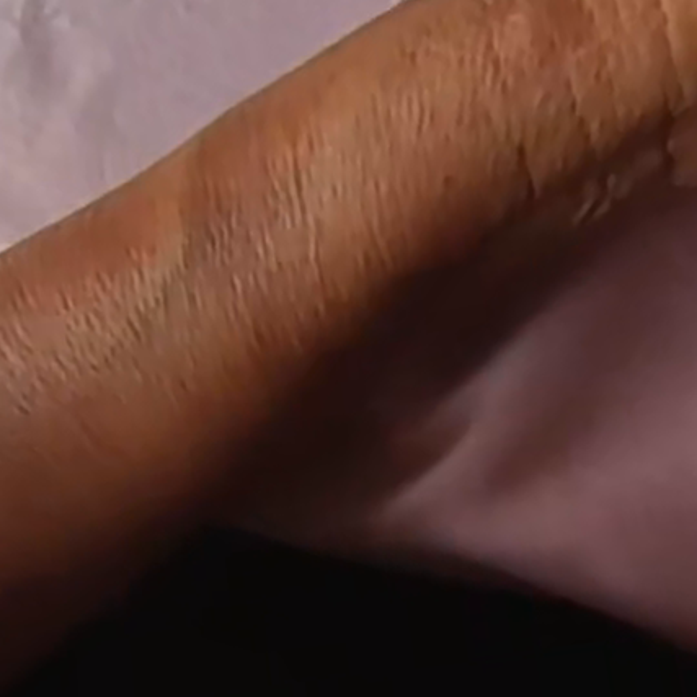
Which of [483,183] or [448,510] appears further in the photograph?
[448,510]

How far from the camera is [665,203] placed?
0.23 metres

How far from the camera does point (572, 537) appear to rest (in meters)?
0.23

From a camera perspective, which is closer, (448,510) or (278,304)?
(278,304)

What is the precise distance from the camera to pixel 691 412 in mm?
229

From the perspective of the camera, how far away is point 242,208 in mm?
185

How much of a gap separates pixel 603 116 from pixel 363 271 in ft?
0.14

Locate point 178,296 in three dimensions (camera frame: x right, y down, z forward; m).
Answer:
(-0.026, -0.008, 0.189)

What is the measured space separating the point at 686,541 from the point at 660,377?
0.03 meters

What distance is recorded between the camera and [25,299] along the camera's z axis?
0.642 ft

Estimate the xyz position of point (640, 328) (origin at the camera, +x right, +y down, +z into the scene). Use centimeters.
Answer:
(5.4, -0.4, 22.8)

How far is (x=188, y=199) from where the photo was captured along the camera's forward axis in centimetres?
18.8

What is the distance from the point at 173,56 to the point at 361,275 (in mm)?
81

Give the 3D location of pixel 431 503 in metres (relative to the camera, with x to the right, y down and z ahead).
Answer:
(0.016, 0.029, 0.235)

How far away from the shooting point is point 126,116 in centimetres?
24.2

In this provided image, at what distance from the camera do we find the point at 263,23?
0.786ft

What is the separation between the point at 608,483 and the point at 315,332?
7.2cm

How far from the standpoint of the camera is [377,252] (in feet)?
0.60

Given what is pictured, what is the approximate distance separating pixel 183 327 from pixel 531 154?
5.9 cm
